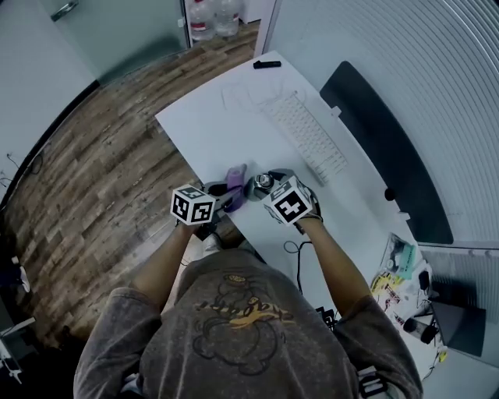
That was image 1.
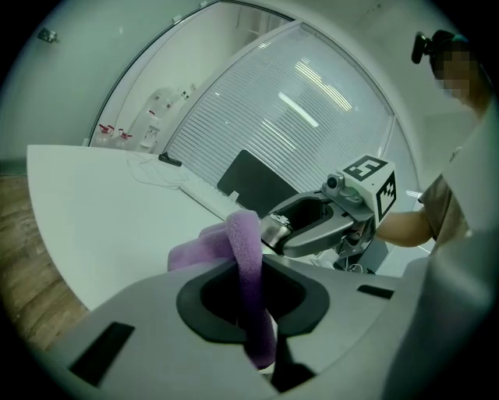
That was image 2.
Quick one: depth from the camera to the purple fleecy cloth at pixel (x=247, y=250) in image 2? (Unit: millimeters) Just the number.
93
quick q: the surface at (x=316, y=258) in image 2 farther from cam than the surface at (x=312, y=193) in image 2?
Yes.
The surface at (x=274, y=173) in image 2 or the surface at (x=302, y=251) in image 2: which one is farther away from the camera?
surface at (x=274, y=173) in image 2
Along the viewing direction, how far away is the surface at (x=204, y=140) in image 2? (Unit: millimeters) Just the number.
581
